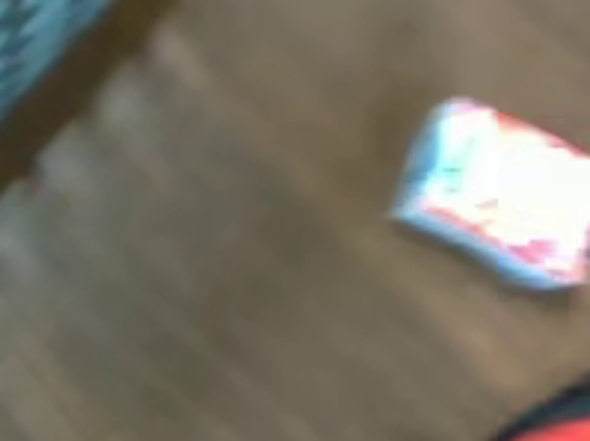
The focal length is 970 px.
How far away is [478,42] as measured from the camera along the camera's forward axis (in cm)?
44.7

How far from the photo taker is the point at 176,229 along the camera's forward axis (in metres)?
0.396

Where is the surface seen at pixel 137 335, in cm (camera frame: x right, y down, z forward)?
(-6.3, 4.6, 38.2)

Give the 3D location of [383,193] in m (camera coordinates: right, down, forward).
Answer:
(0.035, -0.012, 0.421)

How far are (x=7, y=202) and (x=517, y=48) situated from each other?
0.765 ft

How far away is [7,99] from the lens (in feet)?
1.077

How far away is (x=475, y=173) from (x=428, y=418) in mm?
98

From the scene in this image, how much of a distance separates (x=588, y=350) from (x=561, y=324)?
0.014 meters

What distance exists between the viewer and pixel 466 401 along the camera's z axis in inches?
16.09

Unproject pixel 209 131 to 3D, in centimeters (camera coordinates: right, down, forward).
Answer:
(-3.7, -3.8, 40.8)

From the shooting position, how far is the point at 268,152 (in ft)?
1.354

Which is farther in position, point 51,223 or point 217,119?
point 217,119

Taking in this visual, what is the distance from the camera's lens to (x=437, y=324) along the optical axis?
413mm

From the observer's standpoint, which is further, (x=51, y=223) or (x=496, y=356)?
(x=496, y=356)

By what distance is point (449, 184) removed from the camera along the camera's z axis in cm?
39.4

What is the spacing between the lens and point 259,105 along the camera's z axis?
16.40 inches

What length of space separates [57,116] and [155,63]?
0.160 feet

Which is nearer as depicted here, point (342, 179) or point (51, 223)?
point (51, 223)

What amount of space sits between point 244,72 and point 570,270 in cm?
15.0

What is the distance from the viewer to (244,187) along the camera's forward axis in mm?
407

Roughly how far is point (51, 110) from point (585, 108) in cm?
23.1
